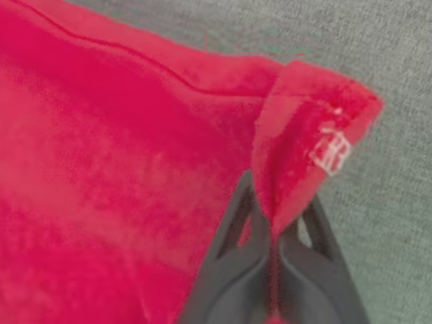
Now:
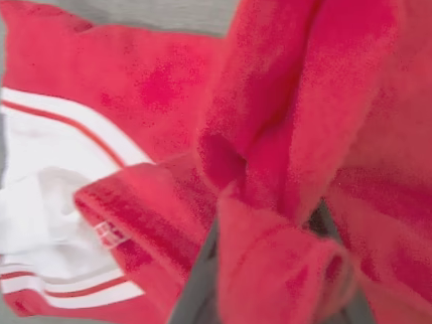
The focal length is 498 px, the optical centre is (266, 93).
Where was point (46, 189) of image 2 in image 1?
out of view
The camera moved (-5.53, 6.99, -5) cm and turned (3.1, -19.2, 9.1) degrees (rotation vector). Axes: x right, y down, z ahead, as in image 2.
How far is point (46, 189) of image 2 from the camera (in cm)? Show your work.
In image 1: out of view, so can't triangulate
Depth ≈ 25.6 cm
